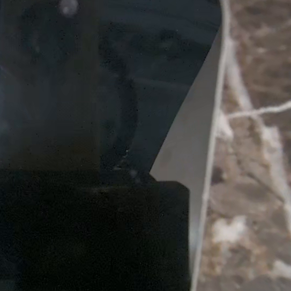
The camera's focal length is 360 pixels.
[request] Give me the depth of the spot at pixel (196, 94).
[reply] roughly 97 mm
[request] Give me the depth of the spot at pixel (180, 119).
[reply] roughly 96 mm
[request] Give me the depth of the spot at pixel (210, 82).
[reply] roughly 97 mm
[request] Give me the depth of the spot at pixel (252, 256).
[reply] roughly 106 mm
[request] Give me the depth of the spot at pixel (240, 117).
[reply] roughly 100 mm
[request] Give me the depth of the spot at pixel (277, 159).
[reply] roughly 103 mm
